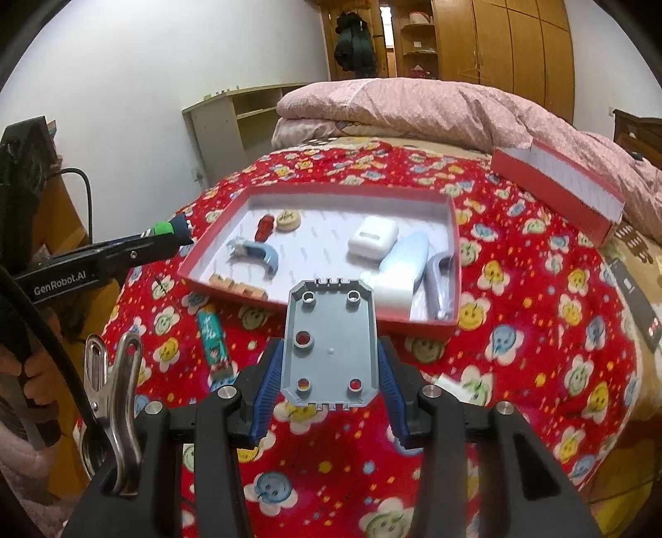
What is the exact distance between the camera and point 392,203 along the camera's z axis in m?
0.297

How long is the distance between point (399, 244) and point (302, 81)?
9.383 feet

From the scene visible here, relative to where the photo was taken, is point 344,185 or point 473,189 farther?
point 473,189

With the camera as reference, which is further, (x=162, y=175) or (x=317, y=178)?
(x=162, y=175)

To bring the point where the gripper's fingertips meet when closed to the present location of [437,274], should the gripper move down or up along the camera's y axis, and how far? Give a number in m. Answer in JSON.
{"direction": "up", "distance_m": 0.040}

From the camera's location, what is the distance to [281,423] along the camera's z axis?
0.556 feet

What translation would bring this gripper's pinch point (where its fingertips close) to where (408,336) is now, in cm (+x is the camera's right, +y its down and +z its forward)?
(6.3, 1.2, 7.3)

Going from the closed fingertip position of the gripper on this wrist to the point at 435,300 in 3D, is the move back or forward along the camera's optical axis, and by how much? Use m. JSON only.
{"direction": "forward", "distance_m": 0.072}

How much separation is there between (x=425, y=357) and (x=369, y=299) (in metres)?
0.097

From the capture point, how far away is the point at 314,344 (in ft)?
0.388

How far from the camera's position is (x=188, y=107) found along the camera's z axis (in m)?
1.105

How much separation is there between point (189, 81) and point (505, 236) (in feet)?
5.915

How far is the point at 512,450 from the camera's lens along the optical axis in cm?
4.5

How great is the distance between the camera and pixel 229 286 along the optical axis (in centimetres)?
25.0

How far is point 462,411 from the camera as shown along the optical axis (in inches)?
2.51

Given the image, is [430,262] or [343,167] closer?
[430,262]

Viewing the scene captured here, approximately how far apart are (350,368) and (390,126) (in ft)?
2.580

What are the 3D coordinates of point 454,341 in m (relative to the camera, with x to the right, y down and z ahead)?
(0.104, 0.053, 0.192)

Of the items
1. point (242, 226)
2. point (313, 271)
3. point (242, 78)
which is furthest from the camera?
point (242, 78)

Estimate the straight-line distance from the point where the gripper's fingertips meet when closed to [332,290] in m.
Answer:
0.031

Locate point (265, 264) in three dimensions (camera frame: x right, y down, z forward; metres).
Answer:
(-0.074, -0.015, 0.278)

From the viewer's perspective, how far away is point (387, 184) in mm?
372

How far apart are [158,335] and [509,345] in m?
0.356

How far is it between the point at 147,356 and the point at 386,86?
0.987m

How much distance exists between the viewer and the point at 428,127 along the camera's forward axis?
24.71 inches

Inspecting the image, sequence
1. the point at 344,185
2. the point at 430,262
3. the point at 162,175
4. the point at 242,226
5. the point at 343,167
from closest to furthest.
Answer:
the point at 430,262 → the point at 344,185 → the point at 242,226 → the point at 343,167 → the point at 162,175

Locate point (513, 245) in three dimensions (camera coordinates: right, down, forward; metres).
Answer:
(0.207, -0.037, 0.235)
